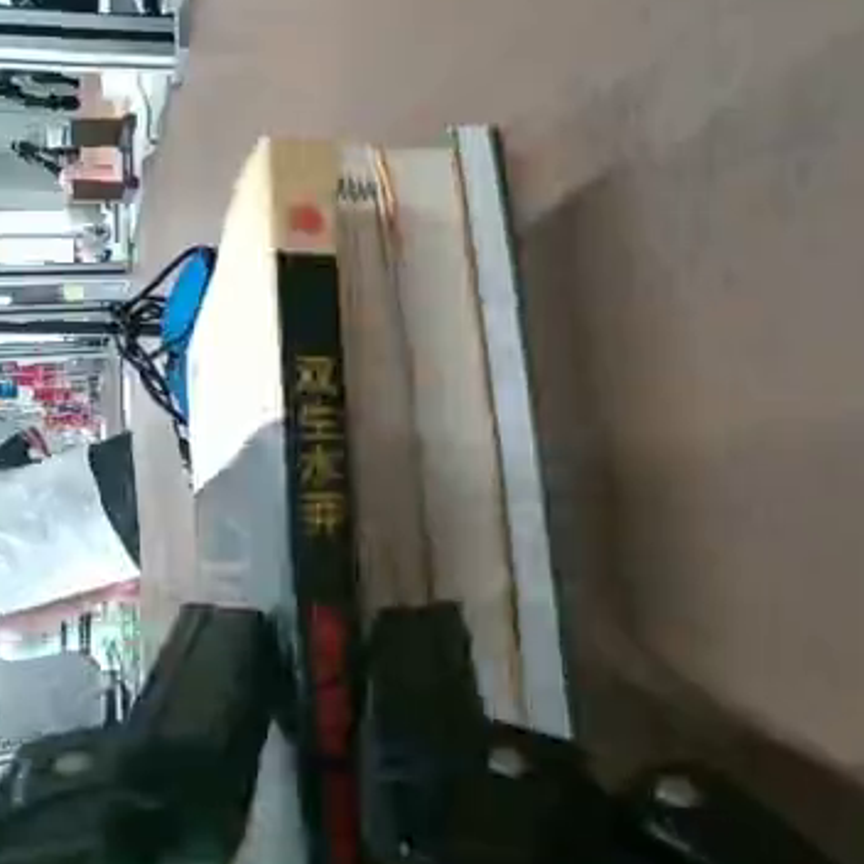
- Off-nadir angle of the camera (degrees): 70°
